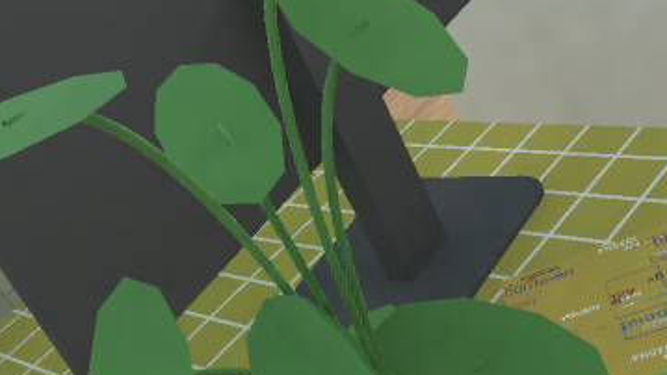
Question: Is the book at [662, 327] set back farther from the camera than the surface at [450, 151]?
Answer: Nope.

Question: How far does the surface at [621, 245] sit from the surface at [483, 262] (m)? Digits only.
Answer: 0.105

Question: What's the camera's distance to the surface at [569, 155] (m)? Digits only.
Answer: 0.962

Question: How much distance separates the camera from the surface at [554, 292] (m)? Digits only.
Answer: 0.799

Question: which is nearer, the surface at [342, 41] or the surface at [483, 262]
Answer: surface at [342, 41]

